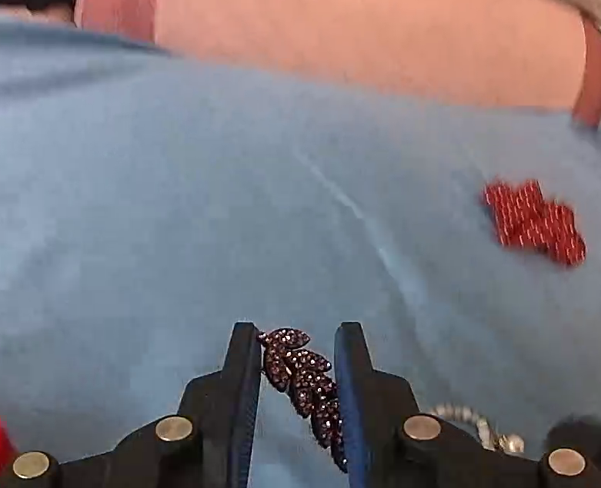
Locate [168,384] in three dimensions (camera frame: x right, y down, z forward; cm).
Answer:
(-5.9, 6.4, 20.1)

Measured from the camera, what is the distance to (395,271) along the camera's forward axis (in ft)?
0.978

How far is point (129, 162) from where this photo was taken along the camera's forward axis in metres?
0.307

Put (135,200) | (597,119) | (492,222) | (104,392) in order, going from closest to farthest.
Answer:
(104,392)
(135,200)
(492,222)
(597,119)

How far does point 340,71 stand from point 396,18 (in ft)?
0.323

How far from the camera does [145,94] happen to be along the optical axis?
0.381 meters

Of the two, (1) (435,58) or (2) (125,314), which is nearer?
(2) (125,314)

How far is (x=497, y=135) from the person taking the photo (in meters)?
0.517

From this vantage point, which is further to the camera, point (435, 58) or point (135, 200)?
point (435, 58)

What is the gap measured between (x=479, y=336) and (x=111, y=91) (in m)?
0.349

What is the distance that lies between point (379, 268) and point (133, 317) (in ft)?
0.503

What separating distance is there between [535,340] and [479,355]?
0.053 meters

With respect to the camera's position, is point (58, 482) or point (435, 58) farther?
point (435, 58)

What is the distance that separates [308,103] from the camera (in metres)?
0.448

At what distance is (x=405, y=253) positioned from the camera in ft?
1.025

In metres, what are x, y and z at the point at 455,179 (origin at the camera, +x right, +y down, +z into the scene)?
(0.139, -0.057, 0.407)

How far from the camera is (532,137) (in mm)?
548

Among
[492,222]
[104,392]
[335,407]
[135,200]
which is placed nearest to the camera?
[335,407]

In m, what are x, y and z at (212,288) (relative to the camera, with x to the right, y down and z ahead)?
(-0.047, 0.024, 0.250)

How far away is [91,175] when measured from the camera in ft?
0.943

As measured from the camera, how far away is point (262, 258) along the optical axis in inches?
10.87

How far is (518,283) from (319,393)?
0.253 metres

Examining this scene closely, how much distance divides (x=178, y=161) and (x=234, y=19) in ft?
0.825
